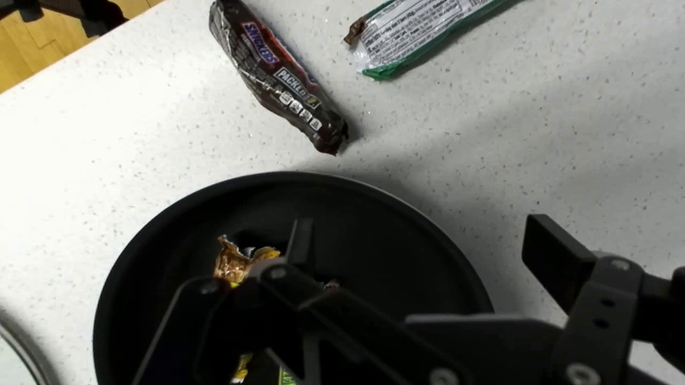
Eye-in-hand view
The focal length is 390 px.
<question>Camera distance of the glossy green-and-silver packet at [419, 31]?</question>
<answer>9.8 inches</answer>
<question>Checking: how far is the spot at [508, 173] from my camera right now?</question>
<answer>11.5 inches</answer>
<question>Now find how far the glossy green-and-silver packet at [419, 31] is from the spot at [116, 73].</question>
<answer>8.6 inches</answer>
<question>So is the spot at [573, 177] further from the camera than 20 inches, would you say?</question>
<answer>Nope</answer>
